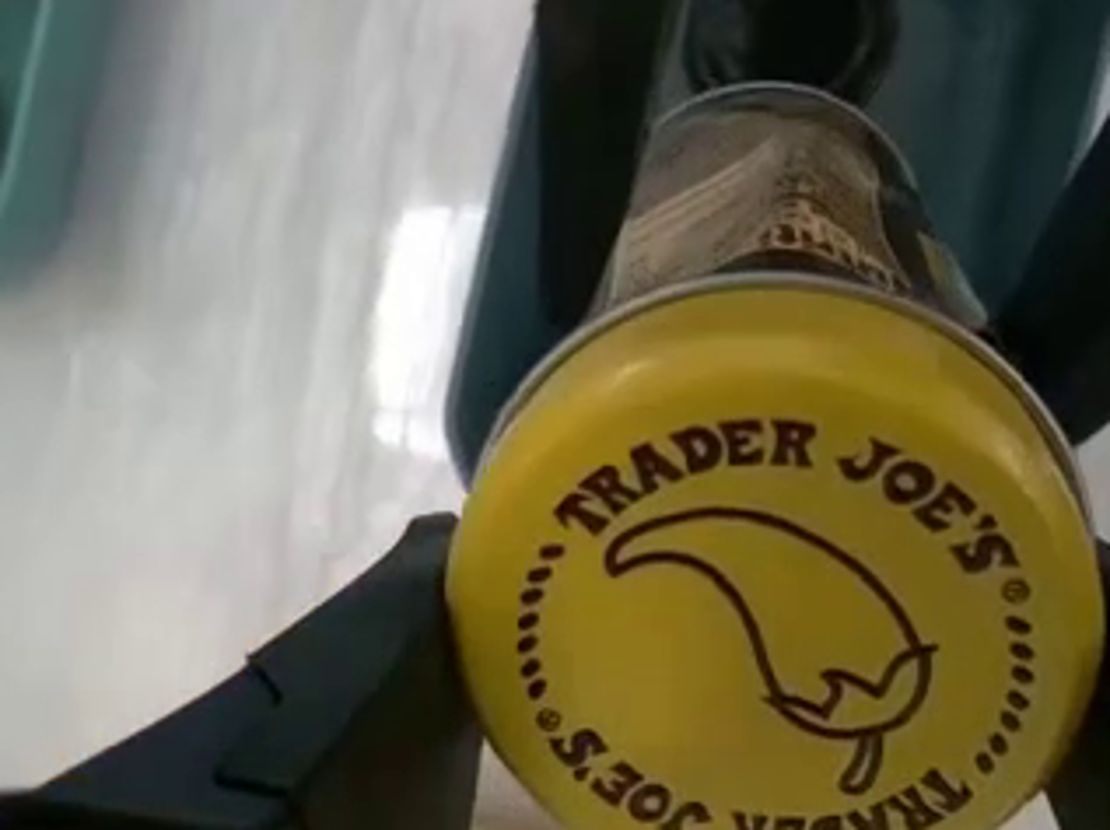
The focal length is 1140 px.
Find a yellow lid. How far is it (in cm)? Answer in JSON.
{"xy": [782, 611], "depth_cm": 7.8}
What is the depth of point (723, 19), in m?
0.23
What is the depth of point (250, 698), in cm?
7.0
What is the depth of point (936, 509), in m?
0.07
